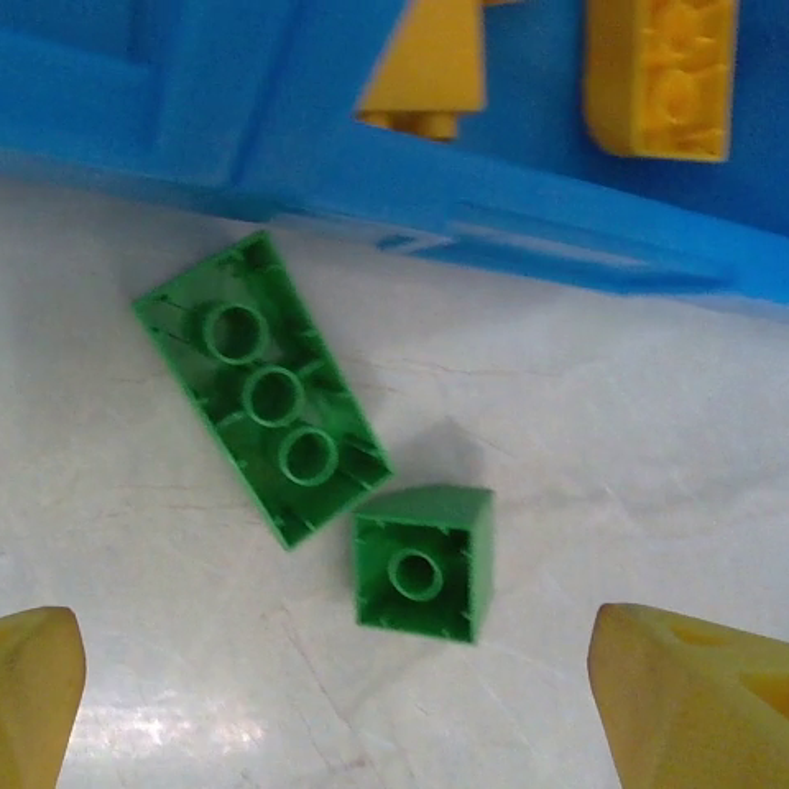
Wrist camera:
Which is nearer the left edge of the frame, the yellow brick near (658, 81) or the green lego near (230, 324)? The green lego.
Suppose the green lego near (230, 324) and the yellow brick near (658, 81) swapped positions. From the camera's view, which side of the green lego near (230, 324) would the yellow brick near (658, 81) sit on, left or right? Left.
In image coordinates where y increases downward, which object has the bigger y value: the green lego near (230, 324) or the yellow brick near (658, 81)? The green lego.
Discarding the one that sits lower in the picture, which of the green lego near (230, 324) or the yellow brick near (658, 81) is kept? The yellow brick.
